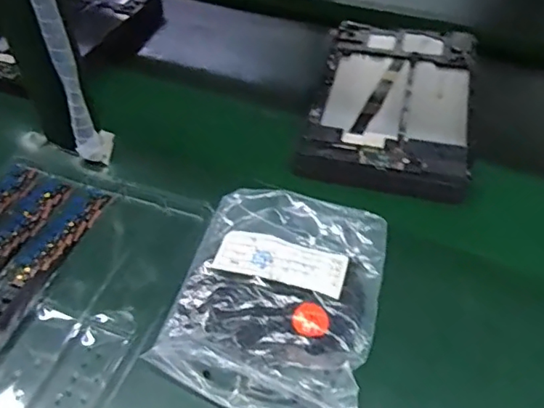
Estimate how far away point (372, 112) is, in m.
0.53
